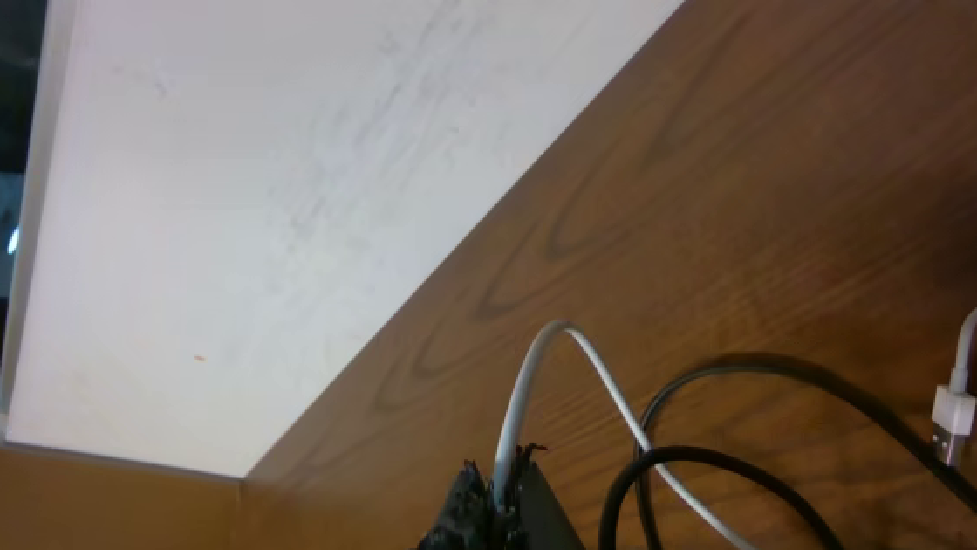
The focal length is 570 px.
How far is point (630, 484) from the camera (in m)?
0.311
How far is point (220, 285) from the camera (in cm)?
60.9
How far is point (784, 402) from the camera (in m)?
0.257
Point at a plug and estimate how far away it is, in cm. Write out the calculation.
Pixel: (953, 404)
Opposite edges: (943, 460), (957, 392)
Size in pixels = √((957 − 943)² + (460 − 392)²) = 69 px
True size ≈ 2.5 cm
Depth = focal length × true size ÷ size in pixels = 570 × 2.5 ÷ 69 = 20.7 cm
